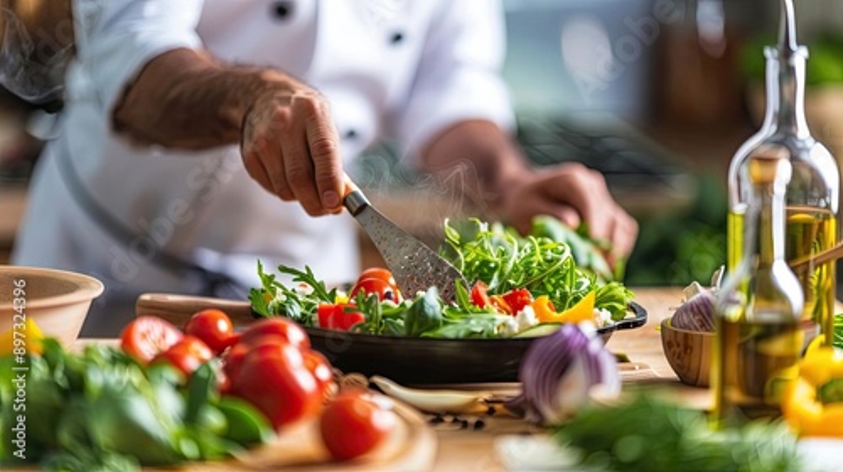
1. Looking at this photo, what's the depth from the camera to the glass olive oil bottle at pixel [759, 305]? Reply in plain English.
The glass olive oil bottle at pixel [759, 305] appears at a camera distance of 1.65m.
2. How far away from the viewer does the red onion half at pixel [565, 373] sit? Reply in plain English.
Along the camera's viewing axis, the red onion half at pixel [565, 373] is 1.67m out.
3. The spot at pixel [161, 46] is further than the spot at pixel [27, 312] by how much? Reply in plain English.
The front-to-back separation from the spot at pixel [27, 312] back to the spot at pixel [161, 46] is 0.52m.
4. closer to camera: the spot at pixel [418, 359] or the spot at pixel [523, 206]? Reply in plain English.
In this photo, of the spot at pixel [418, 359] and the spot at pixel [523, 206], the one closer to the camera is the spot at pixel [418, 359].
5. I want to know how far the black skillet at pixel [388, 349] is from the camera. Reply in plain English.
The black skillet at pixel [388, 349] sits 1.81m from the camera.
